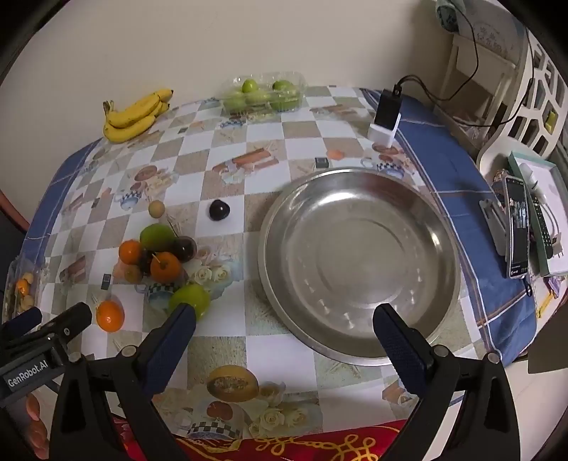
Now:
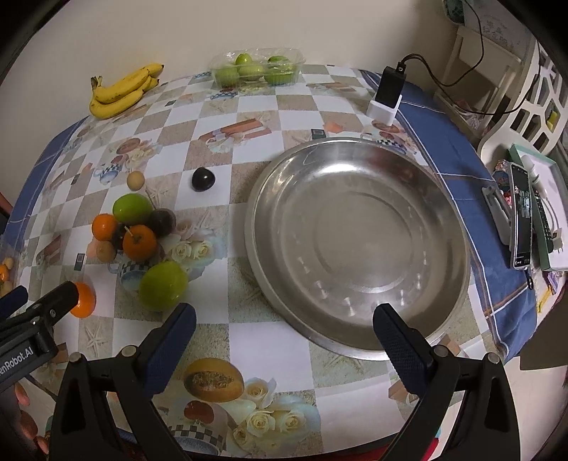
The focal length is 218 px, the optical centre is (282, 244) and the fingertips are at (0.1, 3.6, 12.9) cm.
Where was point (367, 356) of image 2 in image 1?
[364, 363]
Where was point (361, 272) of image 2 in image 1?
[360, 290]
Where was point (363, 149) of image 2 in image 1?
[361, 177]
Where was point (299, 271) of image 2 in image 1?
[305, 291]
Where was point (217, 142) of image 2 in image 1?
[229, 172]
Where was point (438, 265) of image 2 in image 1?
[431, 280]
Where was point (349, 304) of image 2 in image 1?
[348, 318]
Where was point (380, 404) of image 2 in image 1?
[374, 404]
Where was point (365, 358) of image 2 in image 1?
[362, 364]
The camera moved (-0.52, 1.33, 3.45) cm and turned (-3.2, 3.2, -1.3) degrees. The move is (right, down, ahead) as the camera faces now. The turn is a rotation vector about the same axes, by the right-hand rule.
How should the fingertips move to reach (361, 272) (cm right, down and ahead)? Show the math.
Match in image 1: (360, 290)
Lens distortion: small
Without the rotation = (360, 290) rotated by (3.2, -3.2, 1.3) degrees = (345, 278)
Disparity in x = 345 - 361 = -16 px
Pixels from centre = 345 - 282 = 63 px
Depth = (focal length * move right - pixels from centre * move ahead) / disparity = (218 * (-0.52) - 63 * 3.45) / (-16) = (-113.36 - 217.35) / (-16) = -330.71 / (-16) = 20.7 cm
Right of the camera ~ 7.9 cm
Down from the camera ~ 2.9 cm
Offset = (right, down, depth) - fingertips = (7.9, 2.9, 20.7) - (0.1, 3.6, 12.9) = (7.8, -0.7, 7.8) cm
If I closed now, would that point be between the fingertips? no
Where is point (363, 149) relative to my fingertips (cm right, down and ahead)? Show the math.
Match in image 1: (361, 177)
Lens distortion: too large to triangulate
Depth by eye ~ 23.5 cm
Right of the camera ~ 9.8 cm
Down from the camera ~ -11.6 cm
Offset = (right, down, depth) - fingertips = (9.8, -11.6, 23.5) - (0.1, 3.6, 12.9) = (9.7, -15.2, 10.6) cm
If I closed now, would that point be between the fingertips? no
